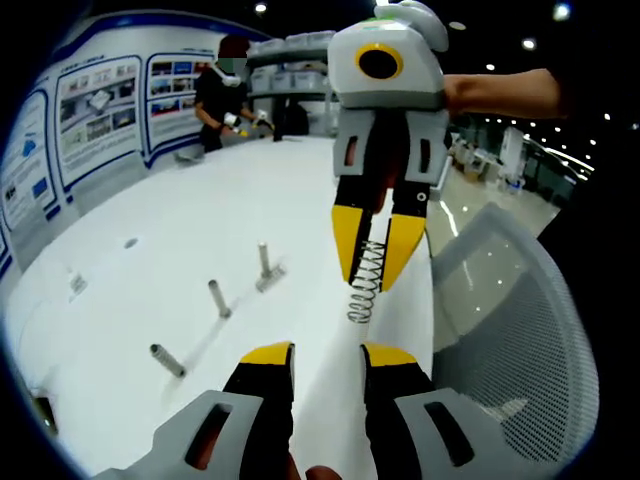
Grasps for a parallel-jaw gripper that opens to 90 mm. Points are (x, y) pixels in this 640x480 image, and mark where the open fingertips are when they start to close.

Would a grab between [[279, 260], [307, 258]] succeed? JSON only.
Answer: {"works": false, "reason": "misses"}

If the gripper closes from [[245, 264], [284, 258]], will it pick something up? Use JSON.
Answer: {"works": true}

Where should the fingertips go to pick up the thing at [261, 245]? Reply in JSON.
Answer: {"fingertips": [[247, 264], [282, 259]]}

